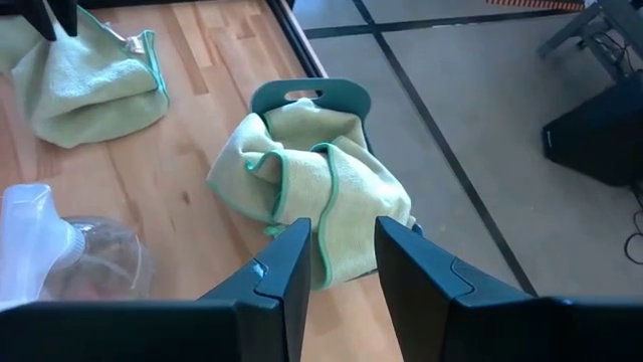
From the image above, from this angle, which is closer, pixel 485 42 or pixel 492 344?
pixel 492 344

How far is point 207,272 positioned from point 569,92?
118.06 inches

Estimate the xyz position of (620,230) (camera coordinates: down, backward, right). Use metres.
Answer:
(0.323, -2.045, 1.892)

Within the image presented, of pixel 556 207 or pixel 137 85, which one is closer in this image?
pixel 137 85

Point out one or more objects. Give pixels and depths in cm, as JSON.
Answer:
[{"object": "dark teal basket", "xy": [312, 96], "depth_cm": 51.4}]

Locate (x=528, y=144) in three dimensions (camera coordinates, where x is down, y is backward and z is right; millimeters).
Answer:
(-228, -2096, 1344)

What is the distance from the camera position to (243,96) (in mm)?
562

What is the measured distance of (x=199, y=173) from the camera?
1.595 feet

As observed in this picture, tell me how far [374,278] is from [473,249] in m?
1.342

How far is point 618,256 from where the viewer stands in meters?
1.946

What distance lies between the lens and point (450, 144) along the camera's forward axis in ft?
6.152

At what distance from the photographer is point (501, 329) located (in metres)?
0.048

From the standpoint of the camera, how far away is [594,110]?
1.846m

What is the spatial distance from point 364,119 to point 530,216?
1780mm

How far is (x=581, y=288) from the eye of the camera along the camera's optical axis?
5.787 feet

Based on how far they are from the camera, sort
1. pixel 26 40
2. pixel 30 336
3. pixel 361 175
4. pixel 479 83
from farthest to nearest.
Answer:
pixel 479 83, pixel 26 40, pixel 361 175, pixel 30 336

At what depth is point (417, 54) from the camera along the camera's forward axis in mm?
2109

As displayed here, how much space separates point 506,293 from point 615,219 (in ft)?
8.994
